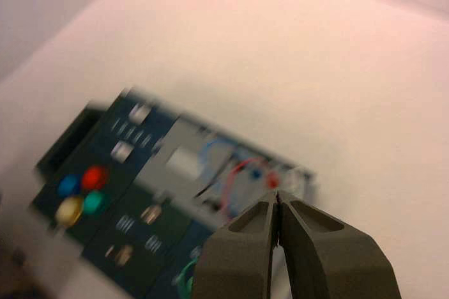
yellow button position in the image = (69, 211)
teal button position in the image = (94, 202)
